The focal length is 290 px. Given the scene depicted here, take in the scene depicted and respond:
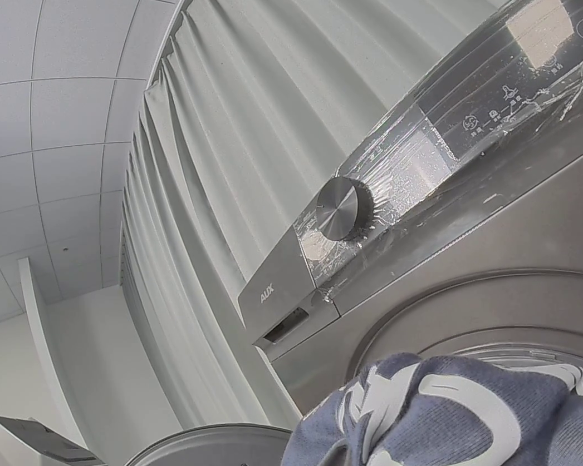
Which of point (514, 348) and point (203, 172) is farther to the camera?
point (203, 172)

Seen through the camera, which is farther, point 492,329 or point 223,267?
point 223,267

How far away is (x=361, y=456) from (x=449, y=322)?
204 mm

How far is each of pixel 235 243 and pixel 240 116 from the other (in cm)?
55.3

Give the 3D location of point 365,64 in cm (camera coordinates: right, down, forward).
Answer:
(19.8, -52.8, 83.0)

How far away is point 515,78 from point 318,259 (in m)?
0.246

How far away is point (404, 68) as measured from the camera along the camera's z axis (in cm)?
70.0

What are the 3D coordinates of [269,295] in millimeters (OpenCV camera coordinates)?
(-32, 86, 407)

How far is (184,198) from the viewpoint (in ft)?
5.548

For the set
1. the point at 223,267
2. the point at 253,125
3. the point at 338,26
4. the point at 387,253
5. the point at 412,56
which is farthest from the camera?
the point at 223,267

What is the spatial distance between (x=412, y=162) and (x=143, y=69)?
2.615m

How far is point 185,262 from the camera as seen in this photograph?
5.500 ft

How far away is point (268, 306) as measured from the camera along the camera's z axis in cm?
40.9

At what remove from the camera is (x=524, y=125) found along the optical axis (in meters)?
0.147

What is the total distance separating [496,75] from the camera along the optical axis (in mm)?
161

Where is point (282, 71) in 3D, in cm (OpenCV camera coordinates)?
(-6.1, -64.9, 113.8)

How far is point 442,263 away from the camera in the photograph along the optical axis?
211 millimetres

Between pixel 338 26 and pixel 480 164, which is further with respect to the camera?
pixel 338 26

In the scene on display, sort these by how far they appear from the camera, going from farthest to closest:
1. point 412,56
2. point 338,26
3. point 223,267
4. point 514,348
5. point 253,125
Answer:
point 223,267, point 253,125, point 338,26, point 412,56, point 514,348

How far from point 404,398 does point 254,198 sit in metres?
1.171

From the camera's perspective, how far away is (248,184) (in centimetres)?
123.6

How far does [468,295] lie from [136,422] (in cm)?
430.1

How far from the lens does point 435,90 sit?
8.01 inches
